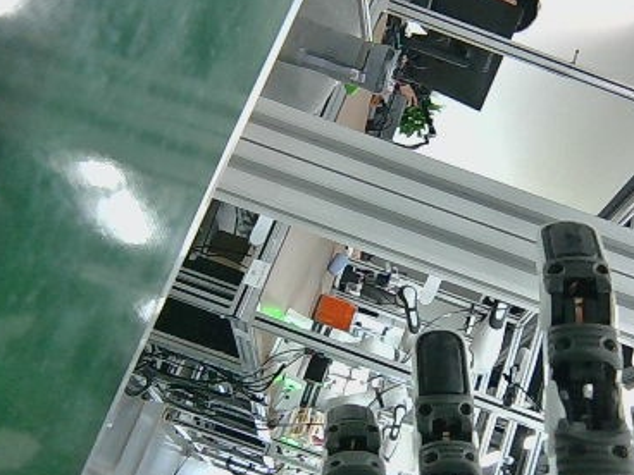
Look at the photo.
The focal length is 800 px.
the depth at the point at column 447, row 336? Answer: 23.6 centimeters.
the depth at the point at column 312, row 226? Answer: 47.1 centimeters.
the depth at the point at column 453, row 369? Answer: 22.9 centimeters.
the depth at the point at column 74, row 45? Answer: 13.2 centimeters.
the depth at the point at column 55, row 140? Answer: 13.7 centimeters.
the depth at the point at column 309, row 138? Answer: 47.1 centimeters.
